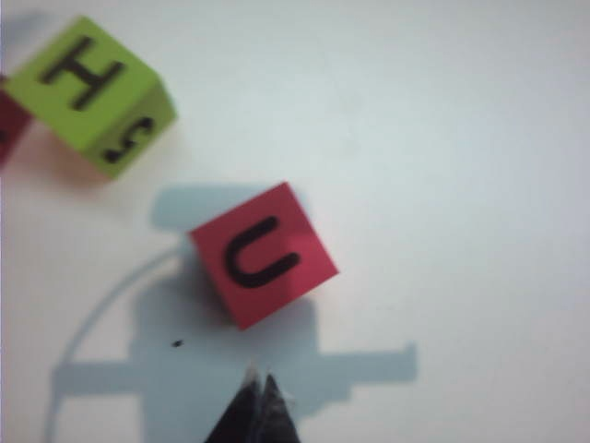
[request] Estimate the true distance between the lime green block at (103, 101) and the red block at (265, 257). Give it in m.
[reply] 0.102 m
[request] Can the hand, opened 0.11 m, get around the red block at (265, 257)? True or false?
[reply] True
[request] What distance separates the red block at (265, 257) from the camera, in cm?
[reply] 18.8 cm
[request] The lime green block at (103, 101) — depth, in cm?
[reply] 19.2 cm
